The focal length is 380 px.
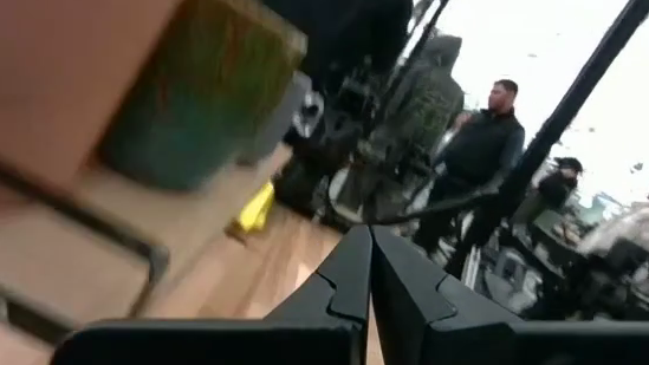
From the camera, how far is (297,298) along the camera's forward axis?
6.5 cm

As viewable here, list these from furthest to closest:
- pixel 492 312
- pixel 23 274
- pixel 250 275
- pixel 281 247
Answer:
1. pixel 281 247
2. pixel 250 275
3. pixel 23 274
4. pixel 492 312

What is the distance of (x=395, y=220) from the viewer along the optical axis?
784 millimetres

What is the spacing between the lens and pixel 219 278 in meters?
0.441

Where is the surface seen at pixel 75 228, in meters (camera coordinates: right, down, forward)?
(-0.104, 0.019, 0.162)

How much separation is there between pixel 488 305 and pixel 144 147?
198mm

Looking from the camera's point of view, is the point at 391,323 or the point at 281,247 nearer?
the point at 391,323

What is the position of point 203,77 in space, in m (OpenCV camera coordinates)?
(-0.060, -0.052, 0.191)

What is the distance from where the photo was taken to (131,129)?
0.208m

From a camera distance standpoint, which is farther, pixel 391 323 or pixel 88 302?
pixel 88 302

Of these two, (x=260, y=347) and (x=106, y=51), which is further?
(x=106, y=51)

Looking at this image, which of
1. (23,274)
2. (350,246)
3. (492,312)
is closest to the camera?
(492,312)

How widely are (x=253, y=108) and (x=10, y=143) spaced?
10.6cm

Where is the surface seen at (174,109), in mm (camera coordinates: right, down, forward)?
(-76, -37, 197)

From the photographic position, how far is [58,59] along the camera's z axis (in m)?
0.147

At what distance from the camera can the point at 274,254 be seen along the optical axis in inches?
22.60

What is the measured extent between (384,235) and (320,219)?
704 millimetres

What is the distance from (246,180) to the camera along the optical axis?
1.080 ft

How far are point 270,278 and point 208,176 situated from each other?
0.288 m

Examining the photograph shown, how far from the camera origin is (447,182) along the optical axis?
248.0cm

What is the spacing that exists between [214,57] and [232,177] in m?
0.143

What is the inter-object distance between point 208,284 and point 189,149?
0.249 metres

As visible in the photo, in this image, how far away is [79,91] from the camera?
0.153m
